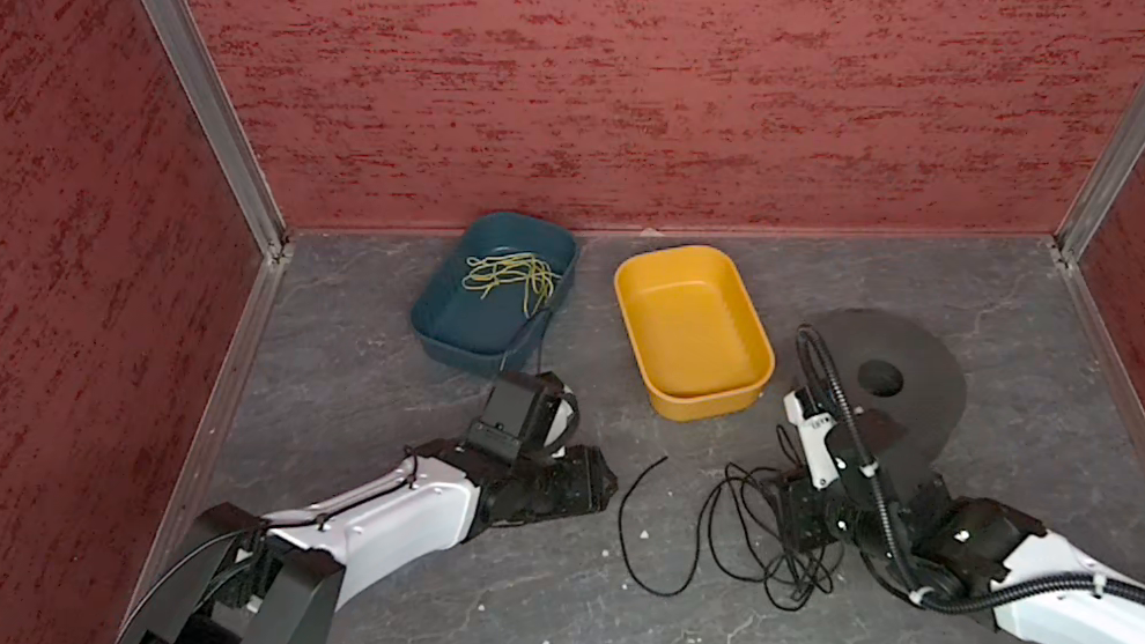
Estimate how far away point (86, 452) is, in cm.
86.2
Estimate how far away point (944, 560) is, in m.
0.594
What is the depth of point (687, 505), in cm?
96.9
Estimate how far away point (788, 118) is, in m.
1.098
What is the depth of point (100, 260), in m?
0.876
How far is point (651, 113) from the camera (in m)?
1.102
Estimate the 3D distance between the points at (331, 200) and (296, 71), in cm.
22.1
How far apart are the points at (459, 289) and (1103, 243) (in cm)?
92.3
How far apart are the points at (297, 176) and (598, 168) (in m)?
0.430
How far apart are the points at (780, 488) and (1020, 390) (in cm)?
49.8
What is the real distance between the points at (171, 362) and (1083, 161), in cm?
123.6
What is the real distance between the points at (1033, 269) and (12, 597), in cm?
126.5
